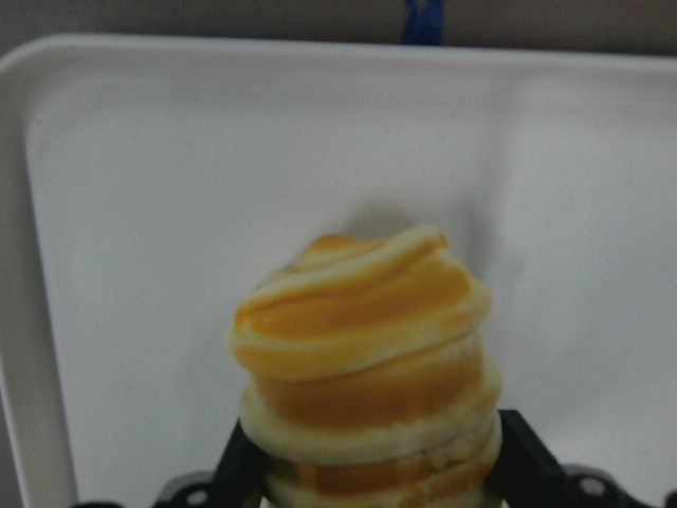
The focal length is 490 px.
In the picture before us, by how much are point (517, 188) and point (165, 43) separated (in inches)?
3.82

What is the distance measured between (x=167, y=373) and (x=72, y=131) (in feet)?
0.24

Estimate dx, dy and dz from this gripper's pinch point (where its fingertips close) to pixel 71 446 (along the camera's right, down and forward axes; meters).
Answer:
(-0.100, 0.005, 0.001)

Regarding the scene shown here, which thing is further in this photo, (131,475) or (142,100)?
(131,475)

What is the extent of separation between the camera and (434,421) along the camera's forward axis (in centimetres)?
11.0

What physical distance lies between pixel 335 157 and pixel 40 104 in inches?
3.06

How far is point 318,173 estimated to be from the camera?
132mm

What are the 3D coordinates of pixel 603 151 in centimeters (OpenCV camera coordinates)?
(6.8, -2.7, 12.8)

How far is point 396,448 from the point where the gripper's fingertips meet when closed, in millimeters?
54

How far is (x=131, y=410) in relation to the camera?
156mm

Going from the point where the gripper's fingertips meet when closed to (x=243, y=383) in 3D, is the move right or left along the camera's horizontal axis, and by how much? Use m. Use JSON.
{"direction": "left", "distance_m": 0.042}

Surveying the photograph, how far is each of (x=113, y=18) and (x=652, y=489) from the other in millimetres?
213

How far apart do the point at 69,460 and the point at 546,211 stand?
0.554ft

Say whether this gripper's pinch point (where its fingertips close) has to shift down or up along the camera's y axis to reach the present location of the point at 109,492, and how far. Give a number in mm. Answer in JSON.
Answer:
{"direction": "down", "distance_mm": 23}

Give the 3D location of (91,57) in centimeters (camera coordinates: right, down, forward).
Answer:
(-6.2, -4.9, 12.2)

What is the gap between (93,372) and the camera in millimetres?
152

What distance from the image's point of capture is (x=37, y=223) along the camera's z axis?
0.452 feet

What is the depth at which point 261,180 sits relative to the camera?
13.3 cm

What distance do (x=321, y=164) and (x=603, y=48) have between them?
0.08 m

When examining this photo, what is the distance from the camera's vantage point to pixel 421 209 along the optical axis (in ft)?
0.44

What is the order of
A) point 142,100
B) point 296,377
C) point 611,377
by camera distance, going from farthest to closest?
point 611,377 → point 142,100 → point 296,377

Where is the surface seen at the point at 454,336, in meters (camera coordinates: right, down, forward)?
(0.026, 0.018, 0.111)

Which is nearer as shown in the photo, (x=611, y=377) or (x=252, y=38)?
(x=252, y=38)

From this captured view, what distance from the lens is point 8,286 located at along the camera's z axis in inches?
5.47

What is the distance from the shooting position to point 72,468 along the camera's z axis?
16.4 cm

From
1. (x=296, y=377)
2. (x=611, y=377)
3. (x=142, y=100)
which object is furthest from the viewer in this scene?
(x=611, y=377)
